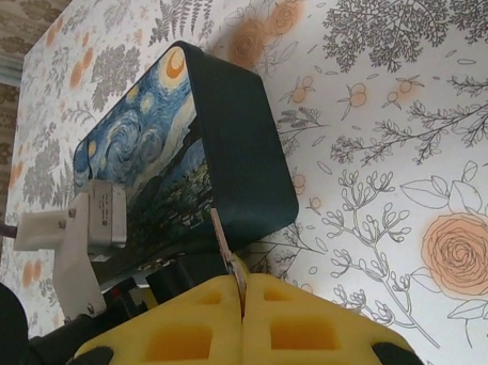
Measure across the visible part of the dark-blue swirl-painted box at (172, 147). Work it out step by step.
Physical size ≈ 13.1 cm
Endpoints: (149, 69), (203, 250)
Size in the image = √((203 − 149)² + (250 − 69)²) = 189 px
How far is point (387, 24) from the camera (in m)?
0.252
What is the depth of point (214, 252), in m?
0.275
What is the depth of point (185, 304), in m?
0.077
